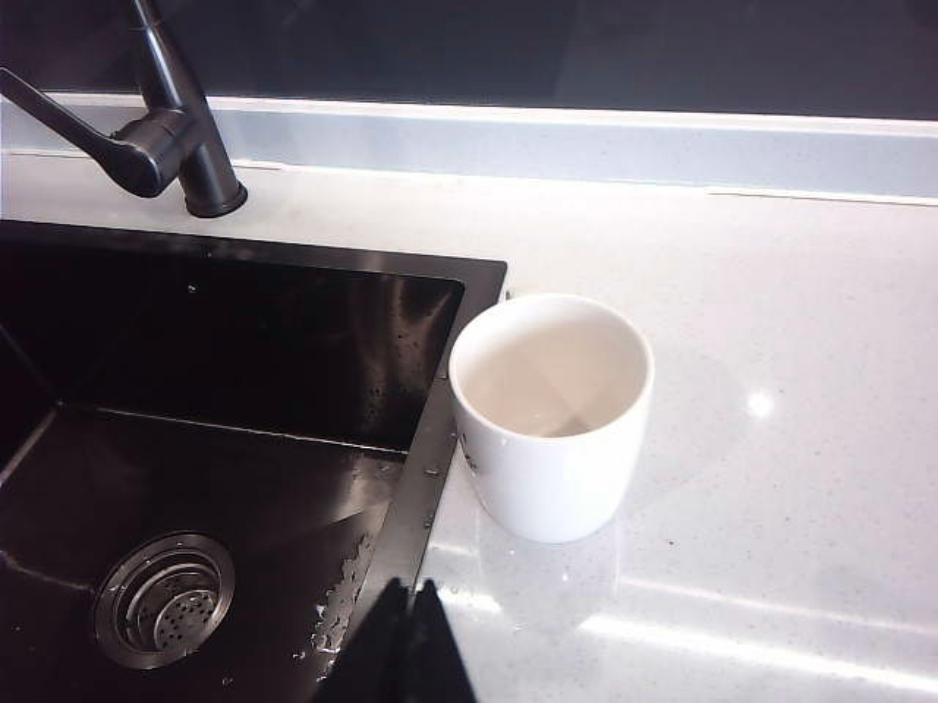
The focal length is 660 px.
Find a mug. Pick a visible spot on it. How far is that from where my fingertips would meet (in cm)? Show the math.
Where the fingertips would meet: at (415, 608), depth ≈ 9.6 cm
Mug: at (556, 415), depth ≈ 36.0 cm
Ahead = object depth − fingertip depth = 36.0 − 9.6 = 26.4 cm
Right of the fingertips ≈ 5.2 cm
Down from the fingertips ≈ -0.2 cm
Straight-line distance = √(ahead² + right² + down²) = √(26.4² + 5.2² + (-0.2)²) = 26.9 cm
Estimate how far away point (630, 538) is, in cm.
32.1
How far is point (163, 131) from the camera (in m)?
0.464
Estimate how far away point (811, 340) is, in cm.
40.0
